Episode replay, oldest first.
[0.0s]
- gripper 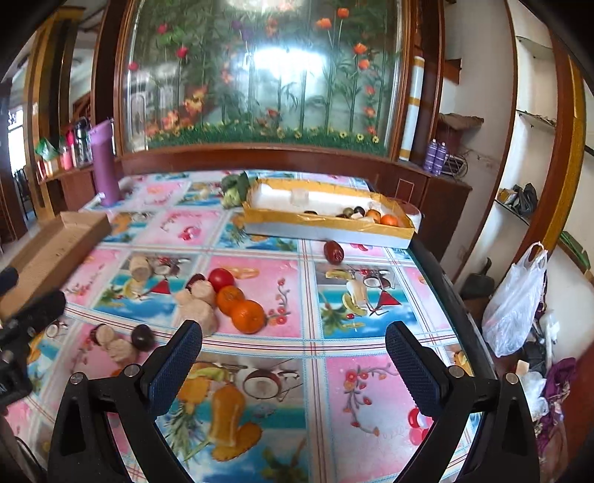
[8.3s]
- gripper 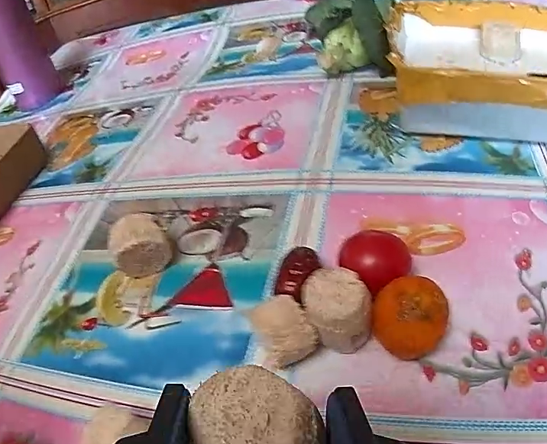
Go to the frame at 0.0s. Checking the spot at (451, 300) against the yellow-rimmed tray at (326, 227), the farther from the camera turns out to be the yellow-rimmed tray at (326, 227).
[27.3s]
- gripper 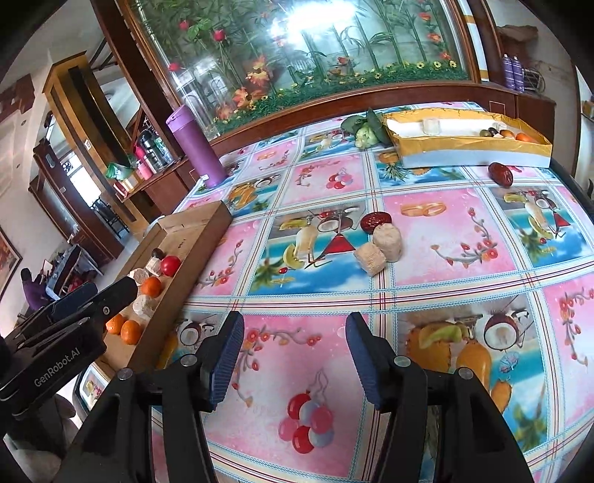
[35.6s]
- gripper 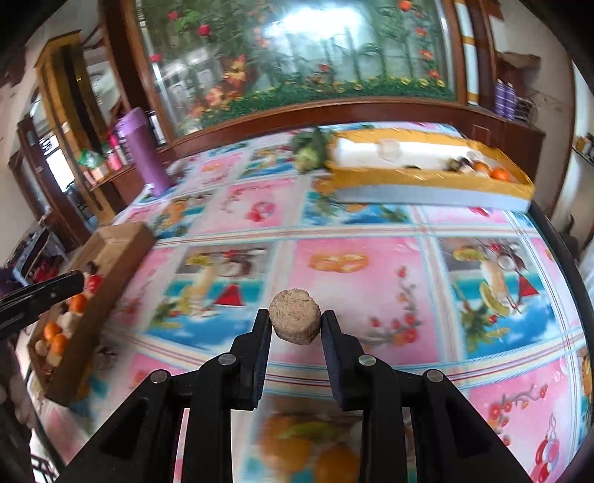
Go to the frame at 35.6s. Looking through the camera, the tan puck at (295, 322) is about 10.6 centimeters away.
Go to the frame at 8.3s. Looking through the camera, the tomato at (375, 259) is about 19.1 centimeters away.
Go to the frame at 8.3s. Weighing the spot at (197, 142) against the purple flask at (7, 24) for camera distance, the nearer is the spot at (197, 142).
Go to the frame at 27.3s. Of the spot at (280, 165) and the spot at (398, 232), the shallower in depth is the spot at (398, 232).
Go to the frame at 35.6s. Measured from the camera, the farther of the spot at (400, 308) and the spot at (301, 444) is the spot at (400, 308).
